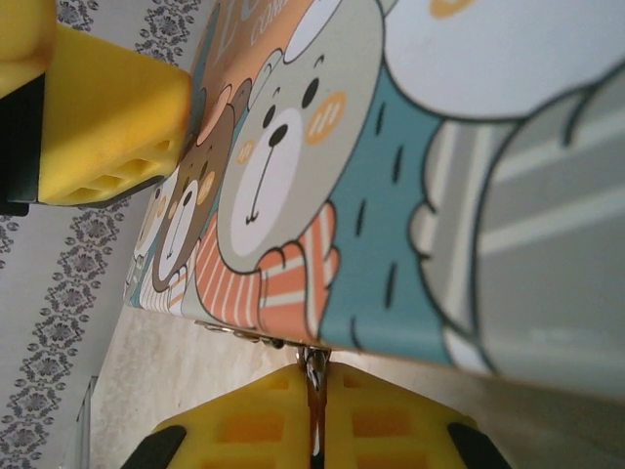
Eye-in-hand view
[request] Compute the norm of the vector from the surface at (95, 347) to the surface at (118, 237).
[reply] It's about 19.1 cm.
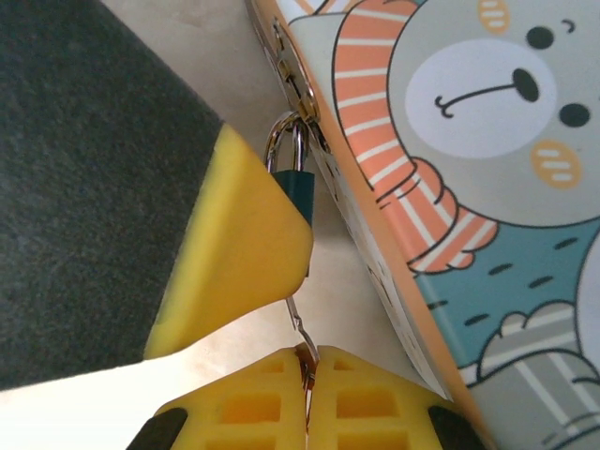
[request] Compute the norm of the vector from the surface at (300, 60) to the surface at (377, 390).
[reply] It's about 6.2 cm.
